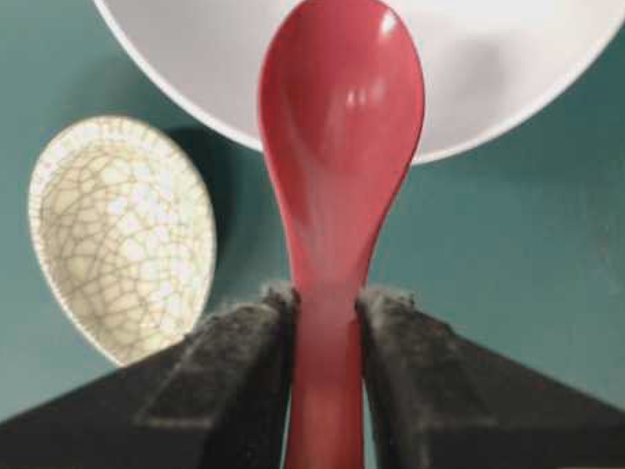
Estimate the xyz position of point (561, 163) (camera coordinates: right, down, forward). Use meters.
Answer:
(0.085, -0.024, 0.302)

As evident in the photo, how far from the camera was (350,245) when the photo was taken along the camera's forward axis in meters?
0.17

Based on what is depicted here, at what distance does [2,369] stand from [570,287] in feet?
0.73

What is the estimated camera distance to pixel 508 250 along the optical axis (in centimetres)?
31.3

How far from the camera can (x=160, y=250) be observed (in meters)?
0.32

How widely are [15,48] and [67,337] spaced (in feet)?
0.36

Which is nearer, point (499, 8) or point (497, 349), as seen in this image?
point (499, 8)

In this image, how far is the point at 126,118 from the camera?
0.952 feet

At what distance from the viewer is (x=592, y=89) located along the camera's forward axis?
11.56 inches

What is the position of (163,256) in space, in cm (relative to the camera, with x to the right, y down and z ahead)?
(-5.3, 0.8, 31.9)

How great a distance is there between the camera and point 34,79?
1.049 feet

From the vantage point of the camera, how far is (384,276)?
32.3cm

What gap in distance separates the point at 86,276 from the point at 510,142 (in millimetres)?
155

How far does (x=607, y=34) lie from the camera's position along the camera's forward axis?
22.5 centimetres

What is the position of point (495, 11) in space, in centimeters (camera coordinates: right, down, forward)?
(5.4, -6.6, 26.3)

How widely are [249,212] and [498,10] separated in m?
0.11

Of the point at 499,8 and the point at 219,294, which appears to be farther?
the point at 219,294

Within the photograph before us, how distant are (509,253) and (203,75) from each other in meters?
0.13

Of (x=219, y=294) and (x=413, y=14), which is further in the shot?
(x=219, y=294)

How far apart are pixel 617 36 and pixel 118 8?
0.520ft

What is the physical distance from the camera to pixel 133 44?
0.24 metres
